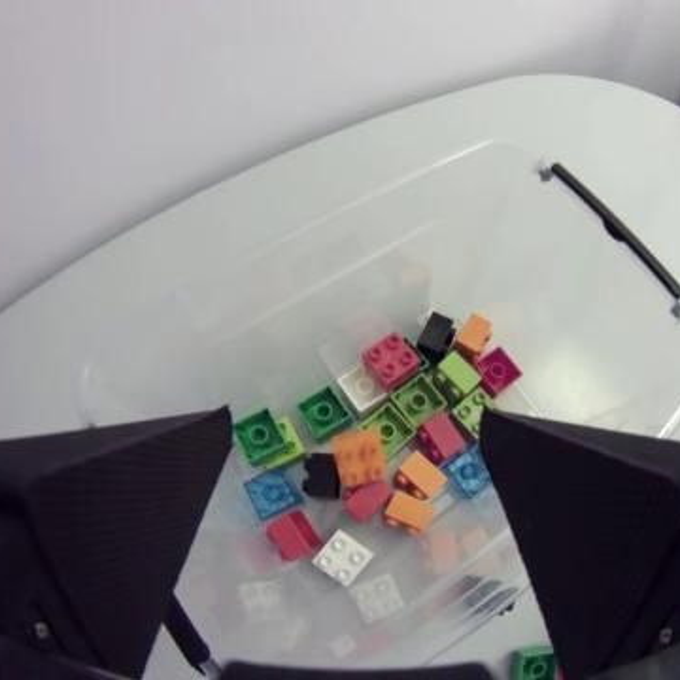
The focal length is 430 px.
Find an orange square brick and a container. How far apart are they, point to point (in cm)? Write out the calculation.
Orange square brick: pixel (357, 446), depth ≈ 28.6 cm
Container: pixel (467, 238), depth ≈ 28.9 cm
Offset in the image plane ≈ 16.3 cm
Depth offset = 28.9 − 28.6 = 0.3 cm
Total distance = √(offset in the image plane² + depth offset²) = √(16.3² + 0.3²) = 16.3 cm
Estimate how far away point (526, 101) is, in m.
0.544
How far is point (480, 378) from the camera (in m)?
0.314
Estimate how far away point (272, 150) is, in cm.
48.8
